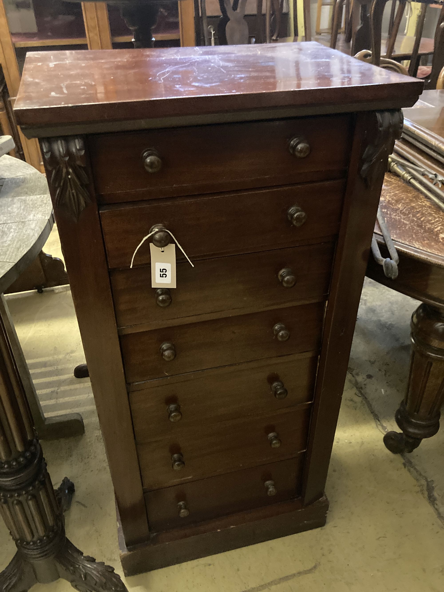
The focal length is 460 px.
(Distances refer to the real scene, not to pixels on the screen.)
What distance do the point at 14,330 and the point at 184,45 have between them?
2.04m

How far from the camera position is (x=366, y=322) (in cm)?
199

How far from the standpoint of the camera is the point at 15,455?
38.1 inches

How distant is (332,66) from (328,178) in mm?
189

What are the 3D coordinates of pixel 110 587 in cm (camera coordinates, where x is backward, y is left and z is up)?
(-109, 27, -69)

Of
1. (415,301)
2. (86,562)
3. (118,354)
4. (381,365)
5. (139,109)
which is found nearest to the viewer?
(139,109)

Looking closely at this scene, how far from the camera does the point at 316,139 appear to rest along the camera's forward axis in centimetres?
71

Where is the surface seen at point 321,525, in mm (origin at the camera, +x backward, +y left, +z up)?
(-1263, -275, -630)

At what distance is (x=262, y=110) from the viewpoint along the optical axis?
25.2 inches

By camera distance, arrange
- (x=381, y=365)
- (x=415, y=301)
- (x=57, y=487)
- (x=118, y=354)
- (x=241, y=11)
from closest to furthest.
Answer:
(x=118, y=354), (x=57, y=487), (x=381, y=365), (x=415, y=301), (x=241, y=11)

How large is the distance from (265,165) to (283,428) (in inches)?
25.0

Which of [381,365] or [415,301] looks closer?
[381,365]

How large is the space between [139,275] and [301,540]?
0.91 metres

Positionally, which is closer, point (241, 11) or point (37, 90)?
point (37, 90)

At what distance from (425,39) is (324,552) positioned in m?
3.30

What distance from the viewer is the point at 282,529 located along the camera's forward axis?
123cm

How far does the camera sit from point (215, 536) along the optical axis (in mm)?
1173

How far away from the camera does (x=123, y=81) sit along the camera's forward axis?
0.69 metres

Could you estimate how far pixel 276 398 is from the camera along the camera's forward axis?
100cm

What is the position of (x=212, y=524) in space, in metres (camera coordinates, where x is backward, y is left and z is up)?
(-1.17, 0.03, -0.58)

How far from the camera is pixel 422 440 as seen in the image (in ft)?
4.94

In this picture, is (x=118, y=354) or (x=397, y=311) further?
(x=397, y=311)

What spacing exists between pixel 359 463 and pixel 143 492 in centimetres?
71
